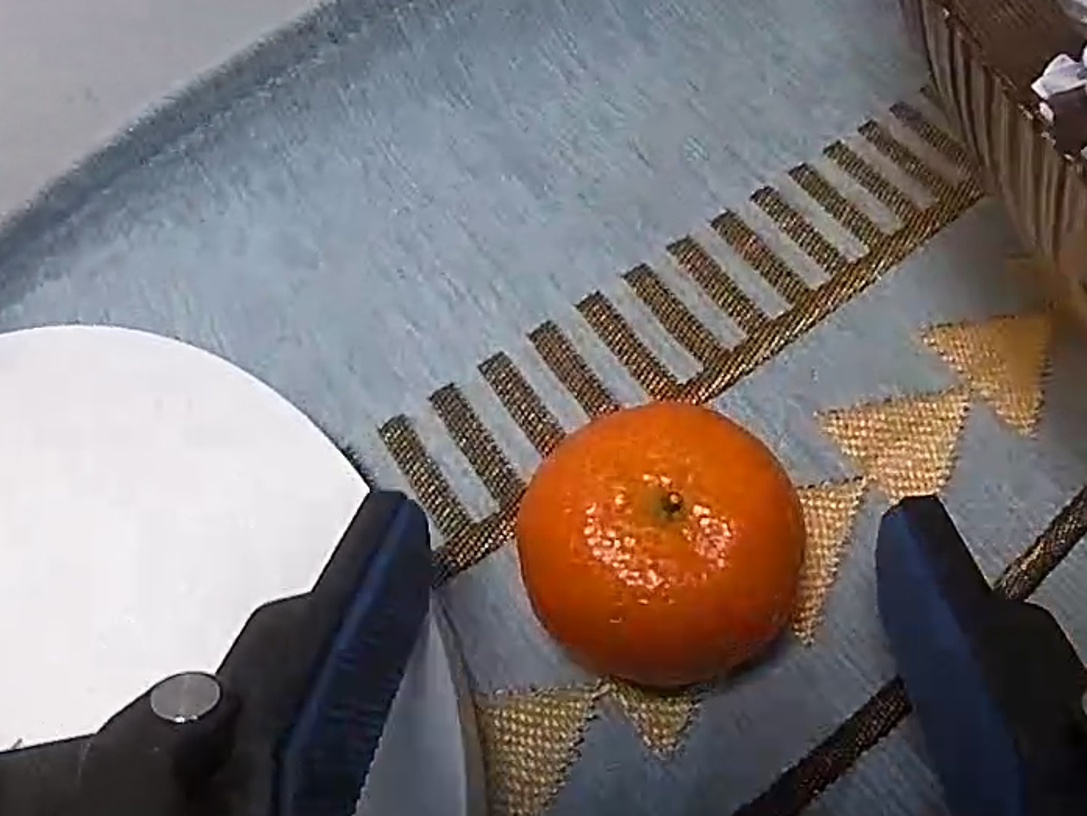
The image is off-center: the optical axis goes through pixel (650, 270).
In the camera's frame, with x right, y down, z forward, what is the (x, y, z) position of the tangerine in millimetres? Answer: (2, 32, 115)
